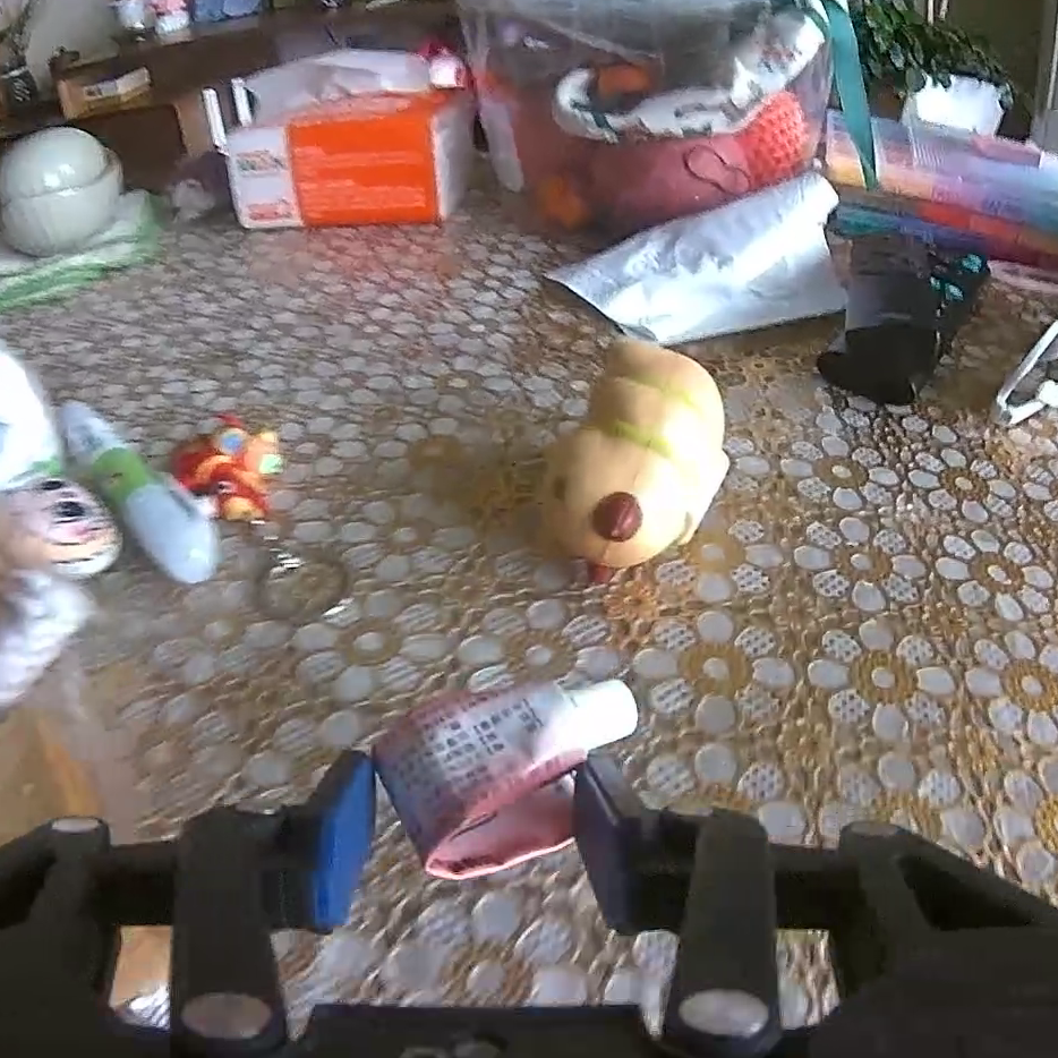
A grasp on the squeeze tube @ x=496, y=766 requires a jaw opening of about 3 centimeters.
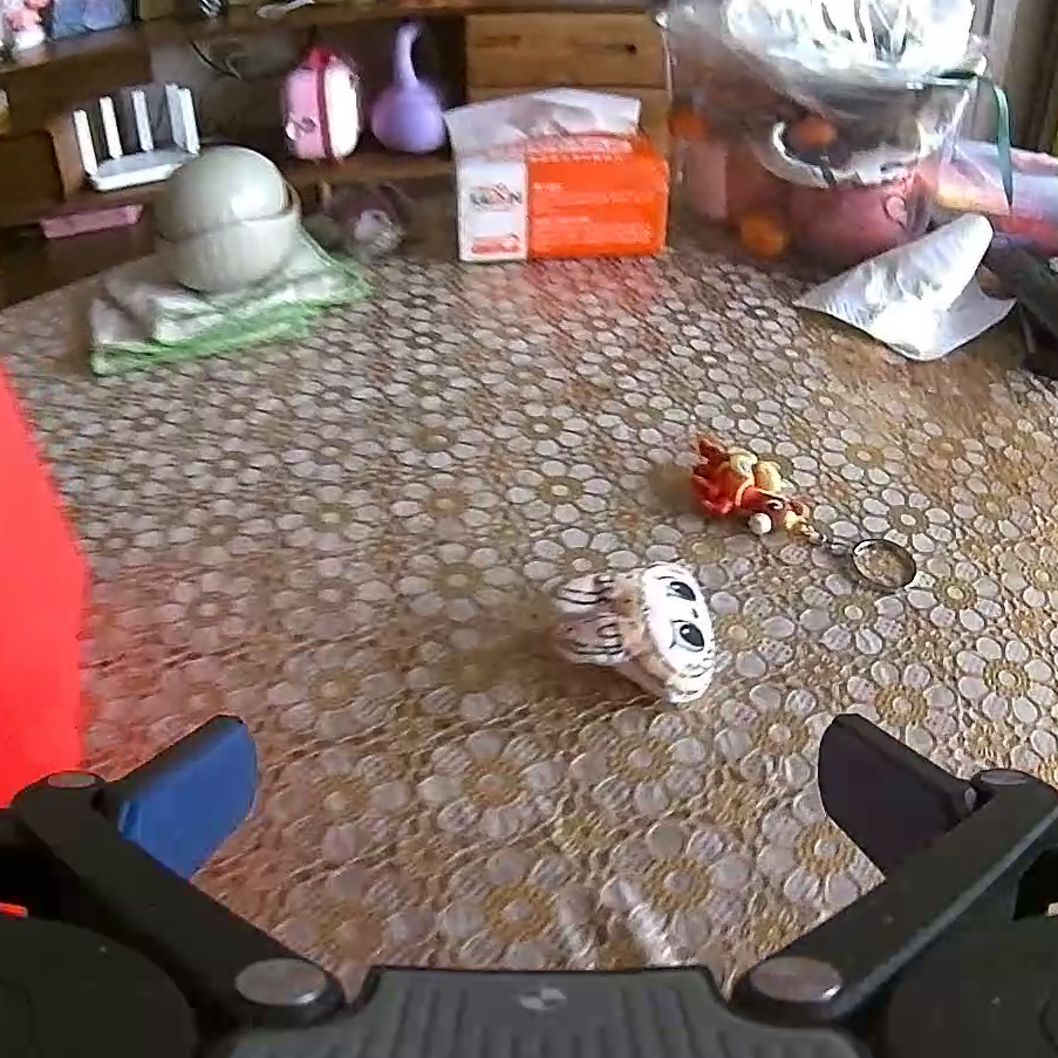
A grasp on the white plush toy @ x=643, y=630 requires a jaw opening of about 5 centimeters.
